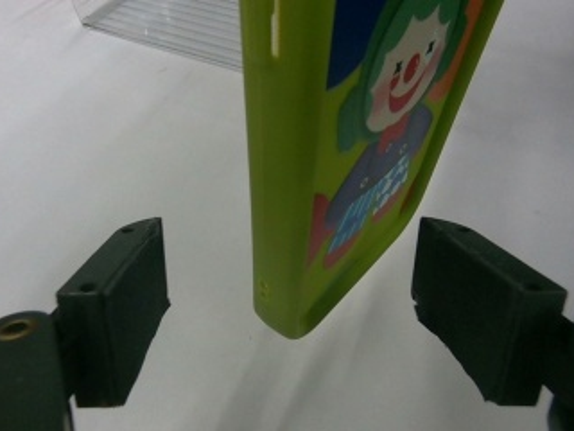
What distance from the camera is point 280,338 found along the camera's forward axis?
6.64 inches

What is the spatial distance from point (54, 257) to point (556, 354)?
19.8cm

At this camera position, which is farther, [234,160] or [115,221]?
[234,160]

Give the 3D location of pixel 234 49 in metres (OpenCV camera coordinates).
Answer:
(-0.039, -0.123, 0.285)

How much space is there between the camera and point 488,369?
73 mm

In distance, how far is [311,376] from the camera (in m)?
0.16

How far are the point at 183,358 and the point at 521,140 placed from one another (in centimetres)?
22.6

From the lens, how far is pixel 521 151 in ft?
0.78

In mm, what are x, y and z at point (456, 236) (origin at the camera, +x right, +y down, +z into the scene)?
(36, 4, 86)

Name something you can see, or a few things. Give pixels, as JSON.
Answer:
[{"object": "clear ribbed tray", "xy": [156, 27]}]

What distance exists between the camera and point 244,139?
0.776ft

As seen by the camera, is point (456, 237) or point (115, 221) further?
point (115, 221)

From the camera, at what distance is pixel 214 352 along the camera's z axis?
0.536 feet

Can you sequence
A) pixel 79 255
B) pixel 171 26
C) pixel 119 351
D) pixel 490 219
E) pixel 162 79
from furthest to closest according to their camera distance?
1. pixel 171 26
2. pixel 162 79
3. pixel 490 219
4. pixel 79 255
5. pixel 119 351

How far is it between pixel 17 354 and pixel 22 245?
0.548 feet

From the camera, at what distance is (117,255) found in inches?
2.95

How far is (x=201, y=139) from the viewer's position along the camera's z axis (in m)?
0.23
